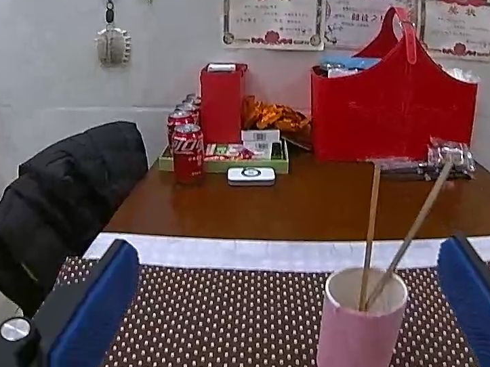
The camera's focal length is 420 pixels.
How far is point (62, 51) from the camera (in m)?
1.098
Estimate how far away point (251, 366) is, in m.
0.396
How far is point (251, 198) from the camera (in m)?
0.802
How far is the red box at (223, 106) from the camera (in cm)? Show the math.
True size ≈ 18.0 cm
Edges: (223, 71), (223, 143)
Size in the image = 143 - 71 = 72 px
Depth = focal length × true size / size in the image = 420 × 18.0 / 72 = 105.0 cm
